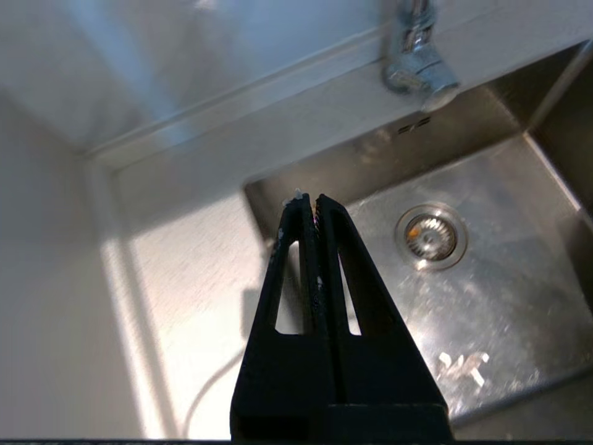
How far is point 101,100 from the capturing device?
0.44 metres

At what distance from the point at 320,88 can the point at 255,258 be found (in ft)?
0.84

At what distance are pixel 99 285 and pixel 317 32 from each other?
0.39 m

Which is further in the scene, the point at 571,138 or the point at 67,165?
the point at 571,138

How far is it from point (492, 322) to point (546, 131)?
33.1 cm

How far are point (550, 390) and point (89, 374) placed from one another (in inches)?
24.04

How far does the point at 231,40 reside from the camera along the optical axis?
44.6cm

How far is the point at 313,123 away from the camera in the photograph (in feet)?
1.80

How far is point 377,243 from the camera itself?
71.0 centimetres

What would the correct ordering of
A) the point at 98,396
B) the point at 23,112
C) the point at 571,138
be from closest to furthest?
the point at 98,396 → the point at 23,112 → the point at 571,138

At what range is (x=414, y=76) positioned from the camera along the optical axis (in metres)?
0.48

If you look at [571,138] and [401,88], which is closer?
[401,88]

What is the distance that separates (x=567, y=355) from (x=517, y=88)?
406 mm

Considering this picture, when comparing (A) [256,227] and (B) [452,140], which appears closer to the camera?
(A) [256,227]

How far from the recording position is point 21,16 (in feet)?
1.10

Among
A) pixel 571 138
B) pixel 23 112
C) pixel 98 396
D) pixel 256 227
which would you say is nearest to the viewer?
pixel 98 396

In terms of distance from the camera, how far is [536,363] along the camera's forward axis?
0.62 metres

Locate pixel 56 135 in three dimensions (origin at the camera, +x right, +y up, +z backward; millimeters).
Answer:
(-281, 101, -454)

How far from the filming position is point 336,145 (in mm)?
541

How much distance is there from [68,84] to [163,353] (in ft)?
1.04

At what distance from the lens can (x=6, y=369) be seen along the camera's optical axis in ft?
0.86

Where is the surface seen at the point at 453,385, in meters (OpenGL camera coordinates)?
(0.240, -0.251, -0.623)

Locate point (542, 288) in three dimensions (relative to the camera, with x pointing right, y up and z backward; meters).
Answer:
(0.396, -0.106, -0.662)
